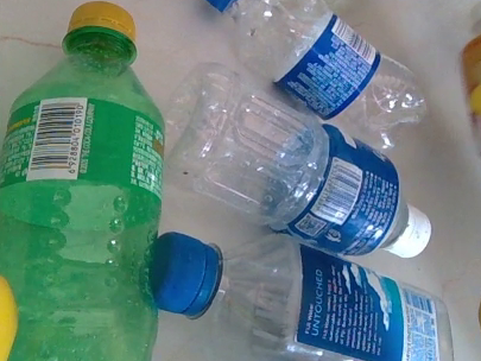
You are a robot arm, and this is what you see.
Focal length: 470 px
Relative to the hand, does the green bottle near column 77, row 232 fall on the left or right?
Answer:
left
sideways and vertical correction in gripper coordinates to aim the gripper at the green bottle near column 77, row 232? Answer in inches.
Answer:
left by 2 in; down by 1 in
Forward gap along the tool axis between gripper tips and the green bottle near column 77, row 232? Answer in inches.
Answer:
2 in
